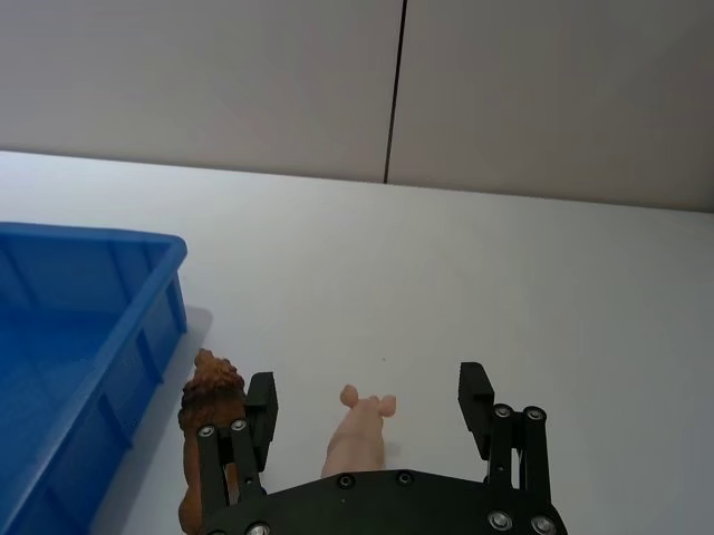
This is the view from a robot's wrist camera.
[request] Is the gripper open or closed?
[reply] It is open.
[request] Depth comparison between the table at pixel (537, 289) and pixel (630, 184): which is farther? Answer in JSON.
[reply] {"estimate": "pixel (630, 184)"}
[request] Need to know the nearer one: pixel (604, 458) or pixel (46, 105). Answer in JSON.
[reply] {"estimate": "pixel (604, 458)"}
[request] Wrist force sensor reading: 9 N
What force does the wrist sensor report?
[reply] 9 N
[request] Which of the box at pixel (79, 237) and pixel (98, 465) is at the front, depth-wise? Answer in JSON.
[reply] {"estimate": "pixel (98, 465)"}
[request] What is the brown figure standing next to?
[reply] The brown figure is next to the blue plastic bin.
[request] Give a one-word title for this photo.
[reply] Gripper
